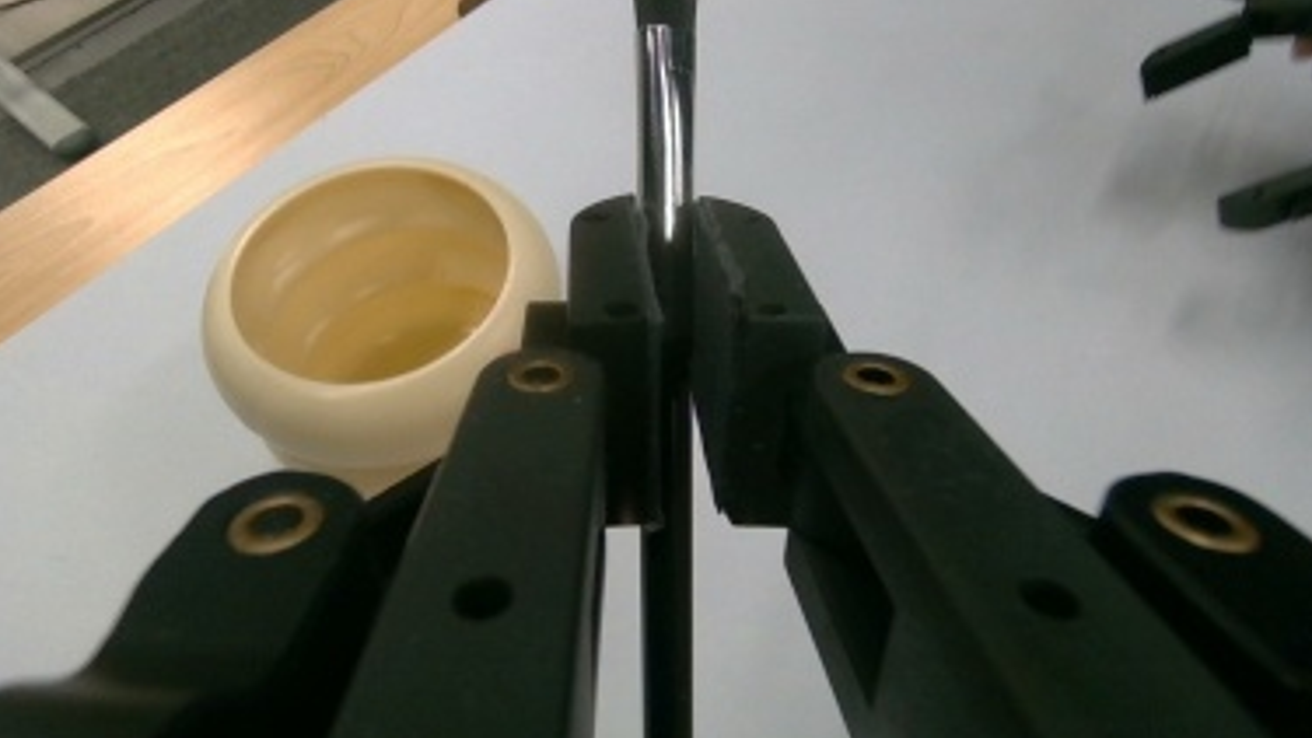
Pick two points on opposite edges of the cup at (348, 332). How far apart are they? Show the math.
Physical size ≈ 9.7 cm
Edge pixels: (268, 442), (466, 171)
Apparent size = √((466 − 268)² + (442 − 171)²) = 336 px
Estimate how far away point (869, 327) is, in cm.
32.1
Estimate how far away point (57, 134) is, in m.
1.284
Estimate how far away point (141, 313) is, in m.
0.325
